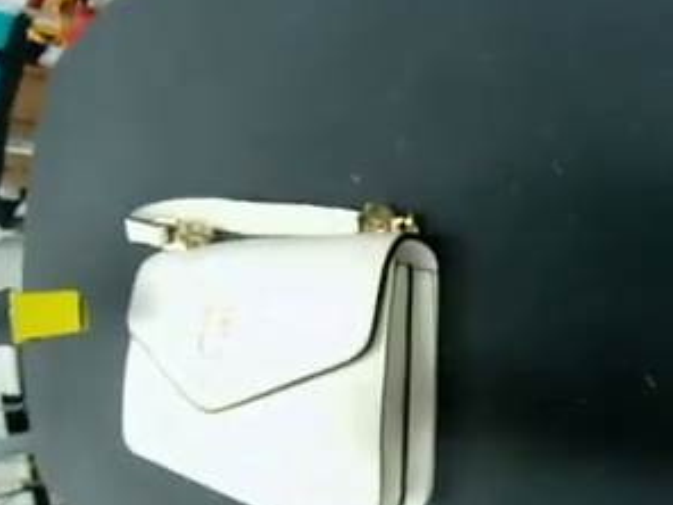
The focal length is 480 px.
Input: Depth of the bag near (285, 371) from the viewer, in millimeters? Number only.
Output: 207
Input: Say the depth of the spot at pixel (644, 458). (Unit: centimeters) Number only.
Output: 15.8
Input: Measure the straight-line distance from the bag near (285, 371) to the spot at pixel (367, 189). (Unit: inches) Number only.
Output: 4.3
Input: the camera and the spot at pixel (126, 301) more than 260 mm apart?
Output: Yep
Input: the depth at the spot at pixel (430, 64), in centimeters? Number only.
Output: 24.5
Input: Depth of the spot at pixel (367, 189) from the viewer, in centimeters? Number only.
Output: 26.1
